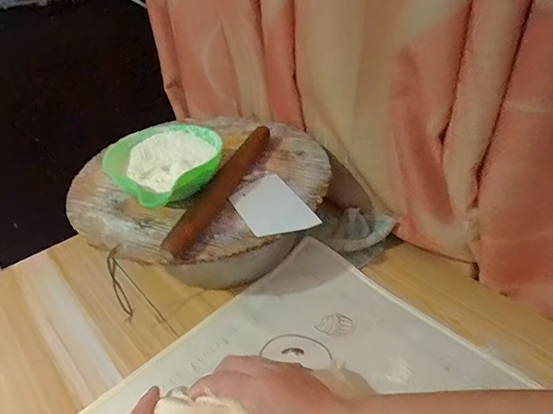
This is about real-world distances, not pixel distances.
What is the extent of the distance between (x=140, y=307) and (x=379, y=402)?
13.78 inches

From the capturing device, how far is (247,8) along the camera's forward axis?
24.35 inches

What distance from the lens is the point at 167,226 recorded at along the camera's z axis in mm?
487

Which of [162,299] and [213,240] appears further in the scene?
[162,299]

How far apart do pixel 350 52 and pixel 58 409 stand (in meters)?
0.55

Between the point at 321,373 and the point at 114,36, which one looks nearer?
the point at 321,373

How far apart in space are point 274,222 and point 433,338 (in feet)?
0.79

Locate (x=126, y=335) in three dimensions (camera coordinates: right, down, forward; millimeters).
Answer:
(-194, 165, 522)

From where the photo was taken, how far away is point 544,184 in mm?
421

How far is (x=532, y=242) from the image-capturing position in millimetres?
464

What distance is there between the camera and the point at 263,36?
2.052ft

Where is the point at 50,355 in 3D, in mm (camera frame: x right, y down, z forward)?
(-282, 186, 505)

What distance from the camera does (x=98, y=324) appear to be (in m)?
0.54

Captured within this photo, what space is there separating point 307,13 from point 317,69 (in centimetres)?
7.3

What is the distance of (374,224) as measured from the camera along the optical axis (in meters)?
0.63

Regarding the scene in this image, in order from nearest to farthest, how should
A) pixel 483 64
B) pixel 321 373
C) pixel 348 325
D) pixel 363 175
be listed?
pixel 483 64 → pixel 321 373 → pixel 348 325 → pixel 363 175

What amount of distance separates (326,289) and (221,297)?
0.15 m

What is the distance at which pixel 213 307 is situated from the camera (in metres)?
0.55

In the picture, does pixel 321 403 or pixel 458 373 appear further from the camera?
pixel 458 373

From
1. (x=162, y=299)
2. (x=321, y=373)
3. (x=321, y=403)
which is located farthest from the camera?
(x=162, y=299)

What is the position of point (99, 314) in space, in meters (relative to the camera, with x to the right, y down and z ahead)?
(-0.241, 0.146, 0.552)

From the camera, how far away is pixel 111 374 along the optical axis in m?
0.48

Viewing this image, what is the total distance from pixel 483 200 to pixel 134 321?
0.46 meters
